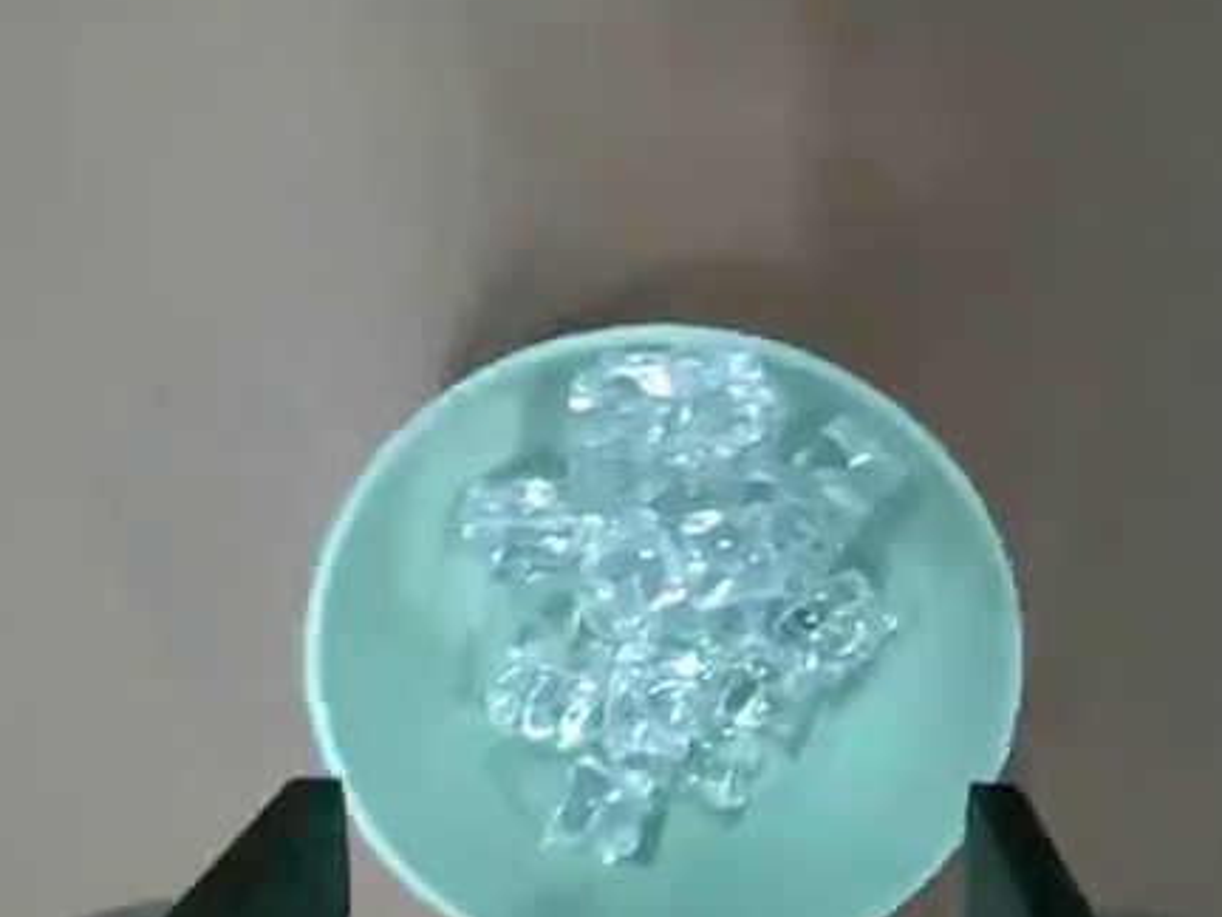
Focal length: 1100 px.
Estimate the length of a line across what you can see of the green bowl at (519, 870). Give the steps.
True size ≈ 13.4 cm
Edge pixels: (306, 656), (1022, 656)
Size in pixels = 1022 - 306 = 716 px
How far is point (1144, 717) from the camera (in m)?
0.264
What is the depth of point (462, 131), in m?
0.231
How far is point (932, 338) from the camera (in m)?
0.242
